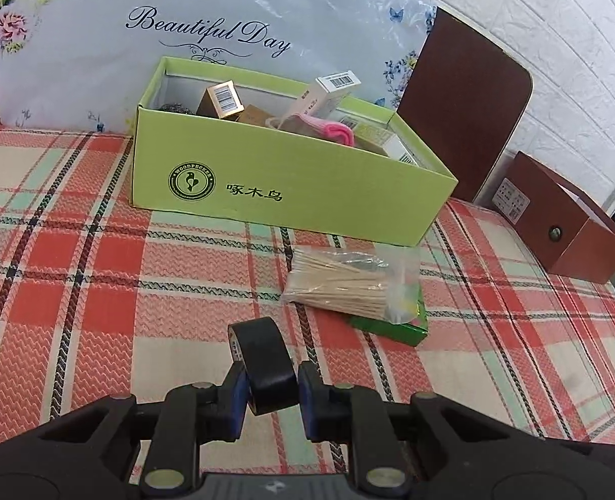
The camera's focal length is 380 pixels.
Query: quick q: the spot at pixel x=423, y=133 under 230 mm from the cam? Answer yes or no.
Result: no
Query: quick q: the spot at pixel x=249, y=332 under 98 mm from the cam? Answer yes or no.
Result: no
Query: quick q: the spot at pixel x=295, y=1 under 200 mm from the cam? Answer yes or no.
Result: no
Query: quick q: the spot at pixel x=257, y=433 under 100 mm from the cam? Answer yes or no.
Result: no
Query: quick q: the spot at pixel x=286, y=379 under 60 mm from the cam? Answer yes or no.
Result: no
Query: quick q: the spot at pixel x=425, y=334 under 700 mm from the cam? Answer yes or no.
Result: yes
